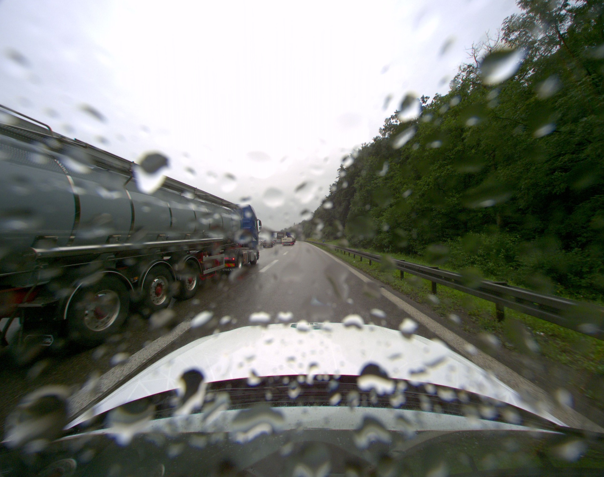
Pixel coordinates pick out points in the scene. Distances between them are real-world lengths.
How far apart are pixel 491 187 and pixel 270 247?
36732mm

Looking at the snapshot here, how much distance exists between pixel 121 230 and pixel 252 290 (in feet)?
11.8

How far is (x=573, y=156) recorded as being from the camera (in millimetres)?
6776

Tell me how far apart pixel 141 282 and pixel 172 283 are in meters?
0.93

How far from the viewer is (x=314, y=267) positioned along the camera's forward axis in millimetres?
12045

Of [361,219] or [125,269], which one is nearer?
[125,269]

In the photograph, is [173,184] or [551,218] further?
[551,218]

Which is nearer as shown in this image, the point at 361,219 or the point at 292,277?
the point at 292,277

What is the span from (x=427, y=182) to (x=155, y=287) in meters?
17.1

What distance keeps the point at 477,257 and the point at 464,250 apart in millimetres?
753

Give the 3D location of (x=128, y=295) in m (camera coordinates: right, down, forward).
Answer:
(-3.07, 0.99, 3.91)

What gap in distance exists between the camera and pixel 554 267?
25.3 feet

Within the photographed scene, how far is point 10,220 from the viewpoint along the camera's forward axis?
2532mm

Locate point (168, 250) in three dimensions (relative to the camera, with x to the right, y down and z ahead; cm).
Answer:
(-388, 38, 638)

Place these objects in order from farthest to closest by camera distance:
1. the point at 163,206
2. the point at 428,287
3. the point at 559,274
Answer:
the point at 559,274 > the point at 428,287 > the point at 163,206

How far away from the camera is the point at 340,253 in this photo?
2053cm

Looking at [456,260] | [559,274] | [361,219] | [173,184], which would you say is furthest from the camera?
[361,219]

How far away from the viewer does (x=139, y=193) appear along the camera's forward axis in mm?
4684

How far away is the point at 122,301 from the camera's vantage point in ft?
12.6

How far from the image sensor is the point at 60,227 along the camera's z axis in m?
3.12

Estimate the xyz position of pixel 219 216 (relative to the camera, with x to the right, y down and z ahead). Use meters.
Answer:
(-3.43, -0.81, 8.93)

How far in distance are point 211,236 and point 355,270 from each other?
20.8 feet

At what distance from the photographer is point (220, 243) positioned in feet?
32.9
